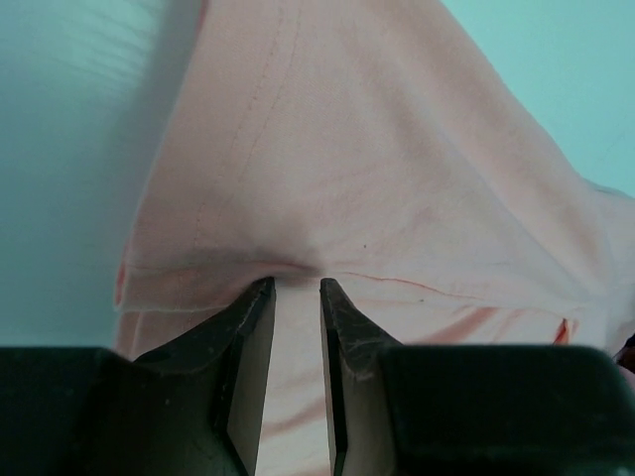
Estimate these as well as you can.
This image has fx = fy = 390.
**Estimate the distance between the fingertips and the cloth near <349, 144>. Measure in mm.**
57 mm.

